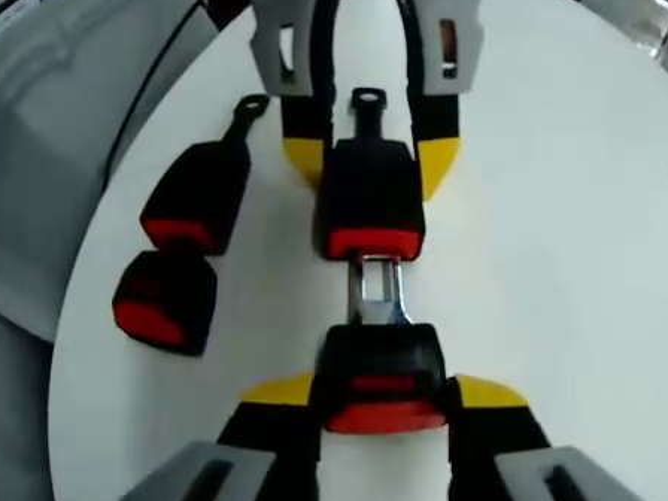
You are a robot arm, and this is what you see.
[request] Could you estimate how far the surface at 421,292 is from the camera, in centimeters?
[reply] Roughly 15.6 cm.
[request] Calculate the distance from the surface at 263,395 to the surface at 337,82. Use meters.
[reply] About 0.261 m.
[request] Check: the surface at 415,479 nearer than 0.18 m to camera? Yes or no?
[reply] yes
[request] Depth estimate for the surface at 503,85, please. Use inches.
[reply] It's 10.2 in away.
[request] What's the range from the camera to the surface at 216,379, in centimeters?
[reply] I'd estimate 13.9 cm.
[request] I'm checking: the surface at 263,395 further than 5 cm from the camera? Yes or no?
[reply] yes
